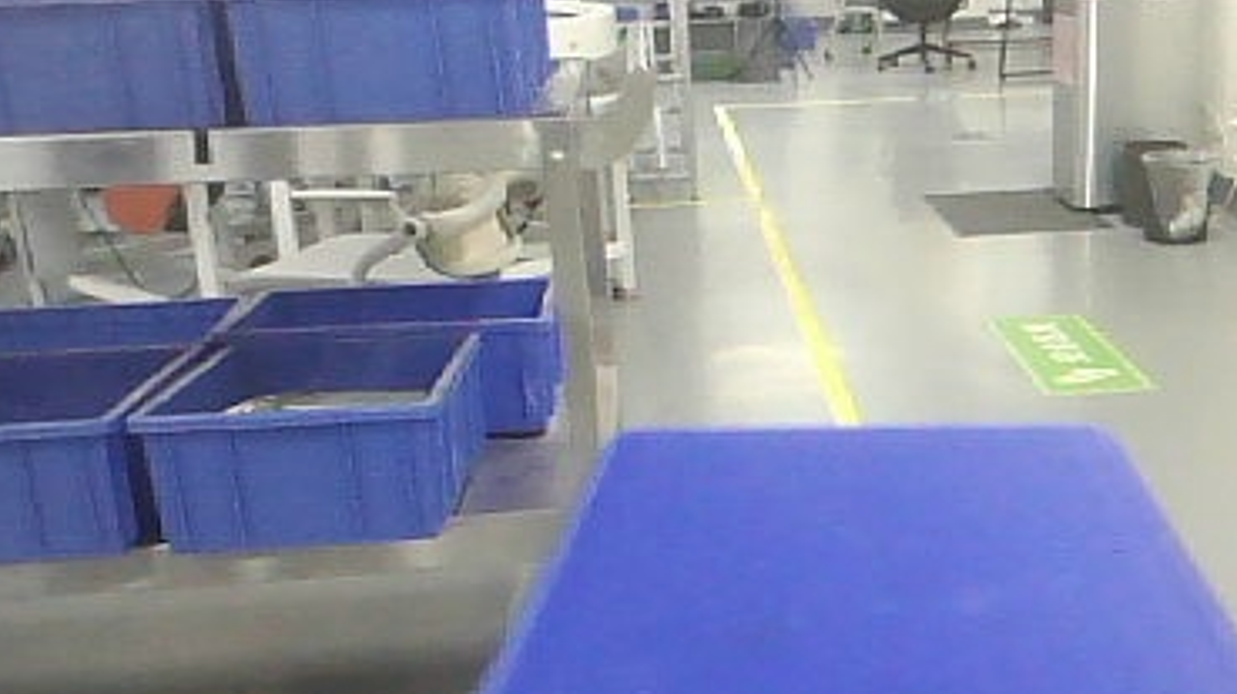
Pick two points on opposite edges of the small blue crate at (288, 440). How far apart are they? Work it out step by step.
Physical span ≈ 41.2 cm
Edges: (147, 450), (481, 428)
Apparent span = sqrt((481 - 147)^2 + (450 - 428)^2) = 335 px
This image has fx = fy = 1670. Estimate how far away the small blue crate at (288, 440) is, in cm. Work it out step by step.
Depth = focal length * physical span / apparent span = 1670 * 41.2 / 335 = 205.4 cm
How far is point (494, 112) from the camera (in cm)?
191.0
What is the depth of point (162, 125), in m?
1.870
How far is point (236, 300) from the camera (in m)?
2.495
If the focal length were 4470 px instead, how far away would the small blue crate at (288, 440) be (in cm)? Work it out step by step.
Depth = focal length * physical span / apparent span = 4470 * 41.2 / 335 = 549.7 cm
